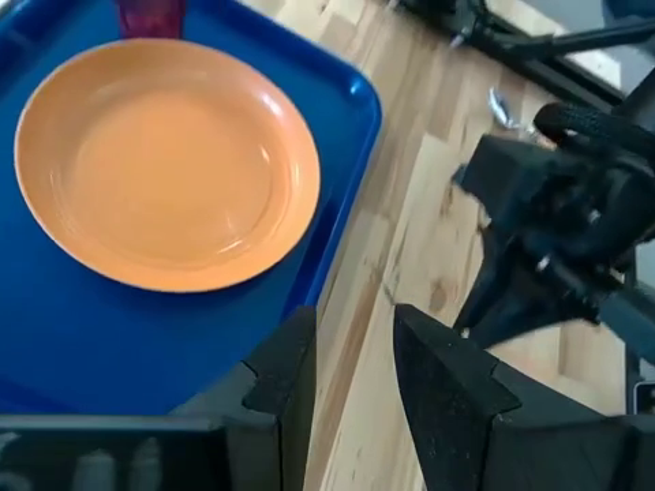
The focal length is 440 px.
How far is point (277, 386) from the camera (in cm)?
6.5
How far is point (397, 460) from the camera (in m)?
0.380
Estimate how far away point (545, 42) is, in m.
0.615
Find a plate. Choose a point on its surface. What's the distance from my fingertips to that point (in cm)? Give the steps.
Where the fingertips would meet: pixel (360, 326), depth ≈ 11.0 cm
Plate: pixel (168, 164), depth ≈ 40.4 cm
Forward = object depth - fingertip depth = 40.4 - 11.0 = 29.4 cm
Right of the fingertips ≈ -14.8 cm
Down from the fingertips ≈ -9.7 cm
Distance = √(forward² + right² + down²) = √(29.4² + (-14.8)² + (-9.7)²) = 34.3 cm
